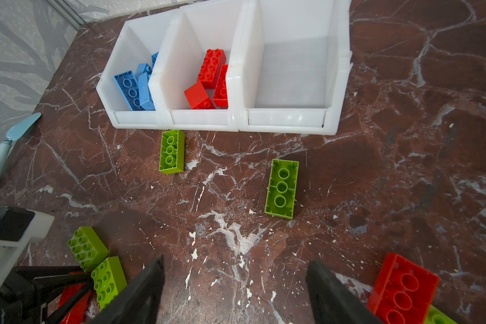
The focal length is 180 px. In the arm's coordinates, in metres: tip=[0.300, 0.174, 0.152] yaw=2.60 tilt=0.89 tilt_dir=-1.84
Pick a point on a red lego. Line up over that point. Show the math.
Red lego: at (404, 290)
Going straight down, the gripper lands at: (268, 252)
Gap right in the image ≈ 0.120 m
Gap up in the image ≈ -0.027 m
Image right, in the arm's axes = (cos(yaw), sin(yaw)) = (cos(2.60), sin(2.60)) = (-0.857, 0.516)
Image up, in the arm's axes = (-sin(yaw), cos(yaw)) = (-0.516, -0.857)
Move = gap right × image right + gap up × image up = 0.120 × (-0.857, 0.516) + (-0.027) × (-0.516, -0.857) = (-0.089, 0.085) m
Goal = tip + move = (0.300, 0.174) + (-0.089, 0.085) = (0.211, 0.259) m
Length of the move = √((-0.089)² + 0.085²) = 0.123 m
Lined up before moving (within 0.02 m)? 0.123 ≥ 0.02, so no
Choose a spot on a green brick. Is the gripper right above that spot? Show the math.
Green brick: at (285, 168)
Going straight down, the gripper lands at: (268, 252)
Gap right in the image ≈ 0.030 m
Gap up in the image ≈ 0.089 m
Image right, in the arm's axes = (cos(yaw), sin(yaw)) = (cos(2.60), sin(2.60)) = (-0.857, 0.516)
Image up, in the arm's axes = (-sin(yaw), cos(yaw)) = (-0.516, -0.857)
Move = gap right × image right + gap up × image up = 0.030 × (-0.857, 0.516) + 0.089 × (-0.516, -0.857) = (-0.072, -0.061) m
Goal = tip + move = (0.300, 0.174) + (-0.072, -0.061) = (0.228, 0.113) m
Length of the move = √((-0.072)² + (-0.061)²) = 0.094 m
Lined up (within 0.02 m)? 0.094 ≥ 0.02, so no
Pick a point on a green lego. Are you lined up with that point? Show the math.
Green lego: at (173, 138)
Going straight down, the gripper lands at: (268, 252)
Gap right in the image ≈ -0.135 m
Gap up in the image ≈ 0.157 m
Image right, in the arm's axes = (cos(yaw), sin(yaw)) = (cos(2.60), sin(2.60)) = (-0.857, 0.516)
Image up, in the arm's axes = (-sin(yaw), cos(yaw)) = (-0.516, -0.857)
Move = gap right × image right + gap up × image up = -0.135 × (-0.857, 0.516) + 0.157 × (-0.516, -0.857) = (0.035, -0.204) m
Goal = tip + move = (0.300, 0.174) + (0.035, -0.204) = (0.335, -0.030) m
Length of the move = √(0.035² + (-0.204)²) = 0.207 m
Lined up (within 0.02 m)? 0.207 ≥ 0.02, so no
